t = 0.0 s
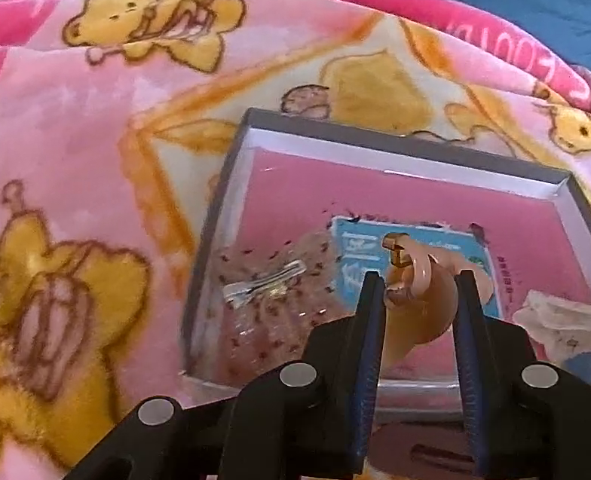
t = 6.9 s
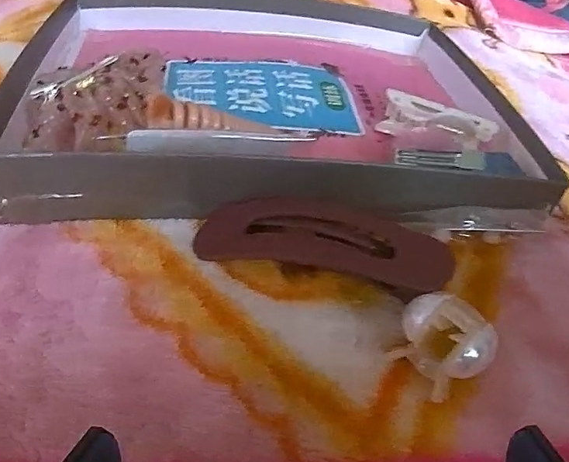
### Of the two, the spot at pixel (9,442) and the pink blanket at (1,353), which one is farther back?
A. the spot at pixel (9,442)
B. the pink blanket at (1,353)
B

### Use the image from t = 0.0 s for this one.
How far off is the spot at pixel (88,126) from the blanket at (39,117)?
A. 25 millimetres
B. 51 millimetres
B

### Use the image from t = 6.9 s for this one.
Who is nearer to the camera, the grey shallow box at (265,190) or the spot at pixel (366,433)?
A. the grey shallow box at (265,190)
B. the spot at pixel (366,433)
B

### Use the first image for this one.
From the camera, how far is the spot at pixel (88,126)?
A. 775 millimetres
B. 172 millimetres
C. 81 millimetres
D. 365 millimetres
D

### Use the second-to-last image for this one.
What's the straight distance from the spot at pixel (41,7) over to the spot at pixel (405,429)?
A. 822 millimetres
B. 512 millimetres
B

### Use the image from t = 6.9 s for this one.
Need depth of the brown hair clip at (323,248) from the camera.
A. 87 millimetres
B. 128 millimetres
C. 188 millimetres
C

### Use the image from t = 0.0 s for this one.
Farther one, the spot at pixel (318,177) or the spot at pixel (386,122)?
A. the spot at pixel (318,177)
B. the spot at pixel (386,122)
B

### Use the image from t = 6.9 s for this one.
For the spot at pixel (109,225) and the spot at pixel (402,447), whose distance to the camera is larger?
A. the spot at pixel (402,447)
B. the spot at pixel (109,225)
B

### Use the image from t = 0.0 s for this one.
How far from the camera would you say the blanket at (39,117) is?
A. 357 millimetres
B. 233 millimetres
A

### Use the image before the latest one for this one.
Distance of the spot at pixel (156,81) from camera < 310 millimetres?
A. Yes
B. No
B

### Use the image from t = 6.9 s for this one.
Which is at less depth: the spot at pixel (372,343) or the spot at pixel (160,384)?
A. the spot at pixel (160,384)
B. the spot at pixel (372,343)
A

